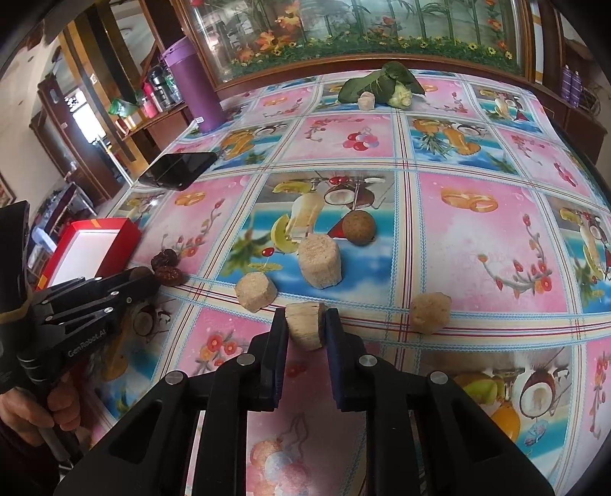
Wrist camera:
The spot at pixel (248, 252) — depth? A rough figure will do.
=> 18cm
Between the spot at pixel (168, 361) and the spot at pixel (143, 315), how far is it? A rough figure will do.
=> 6cm
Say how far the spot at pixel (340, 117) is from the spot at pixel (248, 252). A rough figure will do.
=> 24cm
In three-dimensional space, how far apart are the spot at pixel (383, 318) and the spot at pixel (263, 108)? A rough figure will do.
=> 45cm
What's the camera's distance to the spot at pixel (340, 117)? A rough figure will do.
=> 29cm
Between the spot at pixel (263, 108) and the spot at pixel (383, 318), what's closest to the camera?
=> the spot at pixel (383, 318)
